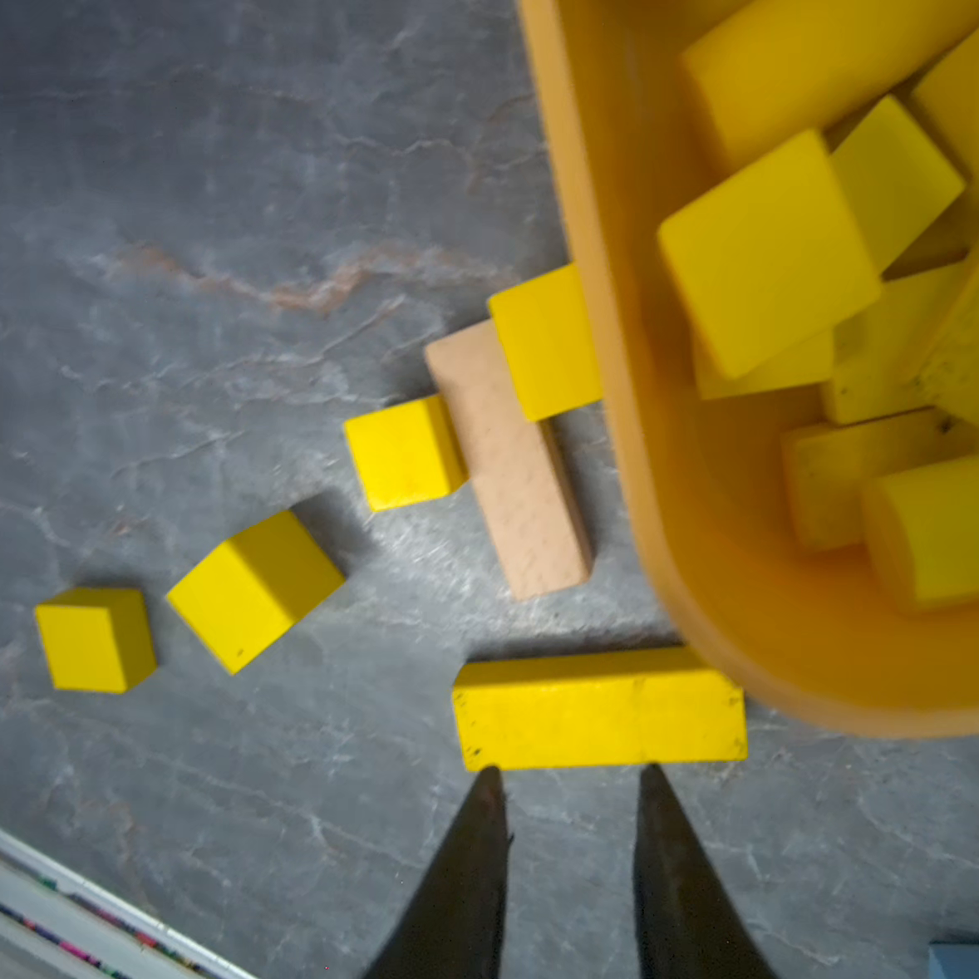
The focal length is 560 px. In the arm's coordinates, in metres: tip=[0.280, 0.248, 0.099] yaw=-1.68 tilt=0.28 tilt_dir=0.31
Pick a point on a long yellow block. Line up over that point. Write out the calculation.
Long yellow block: at (596, 720)
Spot straight below the gripper: (601, 594)
Error right in the image ≈ 0.000 m
Error up in the image ≈ -0.034 m
Image right, in the arm's axes = (cos(yaw), sin(yaw)) = (cos(-1.68), sin(-1.68)) = (-0.109, -0.994)
Image up, in the arm's axes = (-sin(yaw), cos(yaw)) = (0.994, -0.109)
Move = error right · image right + error up · image up = 0.000 · (-0.109, -0.994) + (-0.034) · (0.994, -0.109) = (-0.034, 0.004) m
New position = tip + move = (0.280, 0.248) + (-0.034, 0.004) = (0.246, 0.252) m
Distance to move = √((-0.034)² + 0.004²) = 0.034 m
Lined up before the move (within 0.02 m)? 0.034 ≥ 0.02, so no
